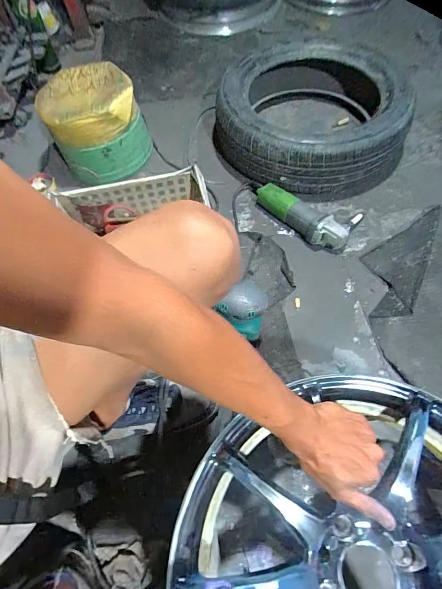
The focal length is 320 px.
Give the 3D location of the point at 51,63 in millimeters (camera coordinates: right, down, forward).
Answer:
(-603, -820, 1154)

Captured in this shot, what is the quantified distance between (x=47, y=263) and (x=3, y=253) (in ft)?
0.067

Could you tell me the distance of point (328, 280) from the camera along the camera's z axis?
734 millimetres

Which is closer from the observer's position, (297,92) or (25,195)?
(25,195)

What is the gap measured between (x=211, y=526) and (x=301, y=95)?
121.8cm

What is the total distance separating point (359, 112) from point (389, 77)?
7.95 inches

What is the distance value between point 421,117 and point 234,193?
2.027 ft

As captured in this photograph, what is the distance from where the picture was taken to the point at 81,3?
1179mm

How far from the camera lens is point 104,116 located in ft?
2.535

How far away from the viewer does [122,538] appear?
20.19 inches

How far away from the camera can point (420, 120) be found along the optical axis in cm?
95.7

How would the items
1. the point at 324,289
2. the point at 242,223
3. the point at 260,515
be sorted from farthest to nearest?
the point at 242,223
the point at 324,289
the point at 260,515

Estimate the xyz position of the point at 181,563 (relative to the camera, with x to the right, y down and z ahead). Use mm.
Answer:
(-43, 292, 352)

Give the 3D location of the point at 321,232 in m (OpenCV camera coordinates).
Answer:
(0.230, -0.140, 0.740)

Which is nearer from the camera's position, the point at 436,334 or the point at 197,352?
the point at 197,352

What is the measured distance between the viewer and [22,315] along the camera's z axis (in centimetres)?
17.6

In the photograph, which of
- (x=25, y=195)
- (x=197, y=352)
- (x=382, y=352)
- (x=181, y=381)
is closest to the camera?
(x=25, y=195)

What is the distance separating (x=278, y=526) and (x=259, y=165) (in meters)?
0.761

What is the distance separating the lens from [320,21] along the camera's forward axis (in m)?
1.523

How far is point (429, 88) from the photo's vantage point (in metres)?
0.984

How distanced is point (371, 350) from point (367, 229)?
0.313 metres

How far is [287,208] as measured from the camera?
2.595ft
